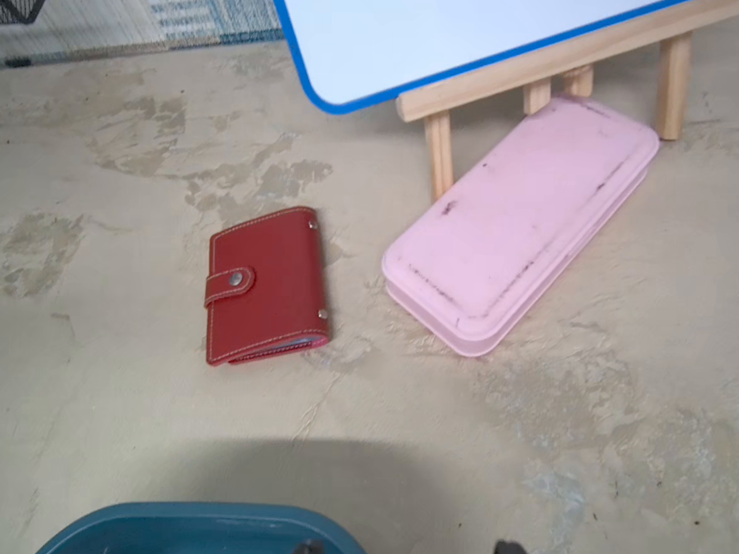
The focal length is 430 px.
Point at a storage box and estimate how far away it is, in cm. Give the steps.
Location: (483, 253)
Endpoints: (472, 168), (572, 258)
Apparent size = sqrt((572 - 472)^2 + (258 - 168)^2) = 135 px
True size: about 9.0 cm
Distance from the camera = focal length * true size / apparent size = 430 * 9.0 / 135 = 28.7 cm
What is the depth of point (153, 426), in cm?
27.4
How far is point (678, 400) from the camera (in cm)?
24.1
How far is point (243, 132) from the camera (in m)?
0.40
